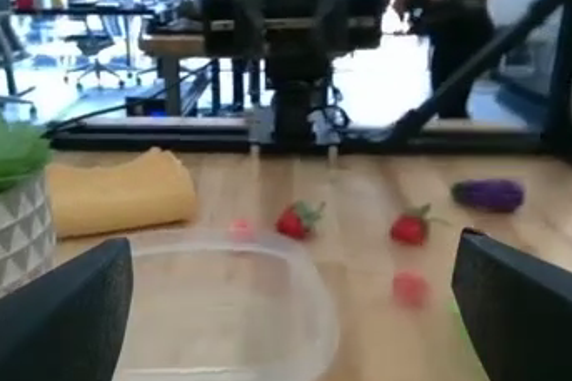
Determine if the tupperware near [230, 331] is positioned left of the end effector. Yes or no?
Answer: yes
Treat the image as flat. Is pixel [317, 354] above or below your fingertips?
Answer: below
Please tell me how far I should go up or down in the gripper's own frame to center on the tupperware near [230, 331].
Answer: 18.9 cm down
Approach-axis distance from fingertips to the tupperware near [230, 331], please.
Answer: 22.6 cm
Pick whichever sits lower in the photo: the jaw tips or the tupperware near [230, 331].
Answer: the tupperware near [230, 331]
